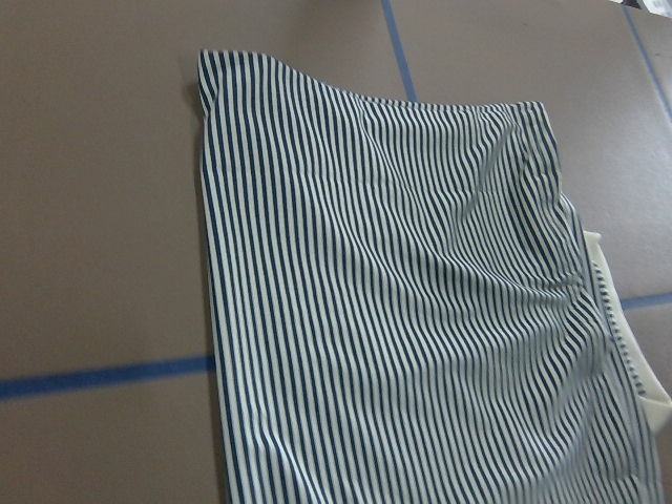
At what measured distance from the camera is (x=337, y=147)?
1.182 feet

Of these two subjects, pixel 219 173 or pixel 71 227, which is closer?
pixel 71 227

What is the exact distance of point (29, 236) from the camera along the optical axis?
0.262m

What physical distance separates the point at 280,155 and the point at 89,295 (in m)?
0.150

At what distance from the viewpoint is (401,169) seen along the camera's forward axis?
384 mm

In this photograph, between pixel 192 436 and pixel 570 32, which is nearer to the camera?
pixel 192 436

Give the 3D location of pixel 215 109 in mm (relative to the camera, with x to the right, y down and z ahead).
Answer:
(-81, -98, 329)

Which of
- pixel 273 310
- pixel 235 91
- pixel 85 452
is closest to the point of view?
pixel 85 452

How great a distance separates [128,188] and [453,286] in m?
0.232

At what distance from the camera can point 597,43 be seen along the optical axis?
59.3cm

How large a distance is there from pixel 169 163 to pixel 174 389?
0.457 feet

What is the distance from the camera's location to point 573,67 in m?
0.551

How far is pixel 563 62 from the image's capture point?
54.6 centimetres

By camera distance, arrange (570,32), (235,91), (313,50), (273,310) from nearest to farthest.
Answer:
(273,310) → (235,91) → (313,50) → (570,32)

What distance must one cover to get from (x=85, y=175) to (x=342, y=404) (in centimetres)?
20.4

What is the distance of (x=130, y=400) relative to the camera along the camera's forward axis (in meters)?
0.255

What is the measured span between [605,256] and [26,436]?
467 millimetres

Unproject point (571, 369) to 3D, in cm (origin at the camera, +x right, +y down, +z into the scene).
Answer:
(18.2, 8.8, 37.7)

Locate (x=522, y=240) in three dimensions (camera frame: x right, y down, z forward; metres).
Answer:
(0.154, -0.012, 0.405)

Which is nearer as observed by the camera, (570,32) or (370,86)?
(370,86)

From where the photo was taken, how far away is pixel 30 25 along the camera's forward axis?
0.996 feet

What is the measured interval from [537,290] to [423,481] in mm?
177

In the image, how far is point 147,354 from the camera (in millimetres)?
266
